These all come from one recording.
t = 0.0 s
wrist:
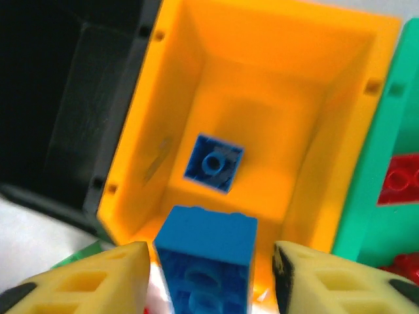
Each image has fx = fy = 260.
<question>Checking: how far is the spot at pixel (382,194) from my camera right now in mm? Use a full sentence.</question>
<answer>The z-distance from the camera to the spot at pixel (382,194) is 168 millimetres.</answer>
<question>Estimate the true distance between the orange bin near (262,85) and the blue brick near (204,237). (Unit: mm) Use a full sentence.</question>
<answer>As the crow flies, the orange bin near (262,85) to the blue brick near (204,237) is 151 millimetres.</answer>
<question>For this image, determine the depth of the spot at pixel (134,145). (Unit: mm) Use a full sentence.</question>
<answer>Measured from the camera, the spot at pixel (134,145) is 142 millimetres away.</answer>
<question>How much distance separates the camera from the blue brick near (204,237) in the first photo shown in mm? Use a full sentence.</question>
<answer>Measured from the camera, the blue brick near (204,237) in the first photo shown is 86 millimetres away.</answer>
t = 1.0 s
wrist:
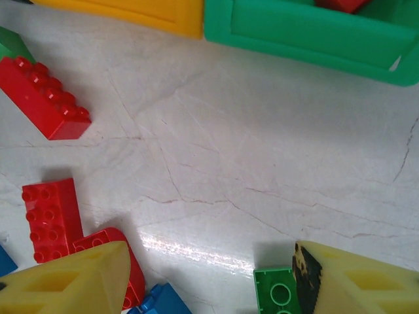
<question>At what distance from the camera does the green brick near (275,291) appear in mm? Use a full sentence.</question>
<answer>The camera is separated from the green brick near (275,291) by 170 millimetres.</answer>
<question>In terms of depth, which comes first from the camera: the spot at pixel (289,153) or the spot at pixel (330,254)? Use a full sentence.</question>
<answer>The spot at pixel (289,153) and the spot at pixel (330,254) differ in depth, and the closer of them is the spot at pixel (330,254).</answer>
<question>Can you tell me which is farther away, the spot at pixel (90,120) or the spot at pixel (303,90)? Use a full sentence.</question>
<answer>In this photo, of the spot at pixel (90,120) and the spot at pixel (303,90), the more distant one is the spot at pixel (90,120).</answer>
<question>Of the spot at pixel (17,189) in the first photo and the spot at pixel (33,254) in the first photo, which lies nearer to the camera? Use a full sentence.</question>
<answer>Of the spot at pixel (33,254) in the first photo and the spot at pixel (17,189) in the first photo, the one nearer the lens is the spot at pixel (17,189) in the first photo.</answer>
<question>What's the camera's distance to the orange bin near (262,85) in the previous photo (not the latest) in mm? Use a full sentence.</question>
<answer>The distance between the lens and the orange bin near (262,85) in the previous photo (not the latest) is 203 millimetres.</answer>
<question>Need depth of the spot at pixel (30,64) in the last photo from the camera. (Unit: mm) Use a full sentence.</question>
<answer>Looking through the camera, the spot at pixel (30,64) in the last photo is about 184 millimetres away.</answer>
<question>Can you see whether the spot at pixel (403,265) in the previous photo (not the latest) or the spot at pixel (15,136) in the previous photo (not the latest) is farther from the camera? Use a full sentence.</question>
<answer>Between the spot at pixel (403,265) in the previous photo (not the latest) and the spot at pixel (15,136) in the previous photo (not the latest), the one lying at greater depth is the spot at pixel (15,136) in the previous photo (not the latest).</answer>
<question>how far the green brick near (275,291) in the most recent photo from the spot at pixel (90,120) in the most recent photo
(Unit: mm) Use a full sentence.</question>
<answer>The Euclidean distance from the green brick near (275,291) in the most recent photo to the spot at pixel (90,120) in the most recent photo measures 185 millimetres.</answer>
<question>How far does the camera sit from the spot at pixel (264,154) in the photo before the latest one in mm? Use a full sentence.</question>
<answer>The camera is separated from the spot at pixel (264,154) in the photo before the latest one by 202 millimetres.</answer>
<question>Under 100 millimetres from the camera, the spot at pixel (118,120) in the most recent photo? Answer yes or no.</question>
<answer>No.</answer>
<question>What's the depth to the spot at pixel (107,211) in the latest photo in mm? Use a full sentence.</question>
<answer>From the lens, the spot at pixel (107,211) in the latest photo is about 209 millimetres away.</answer>
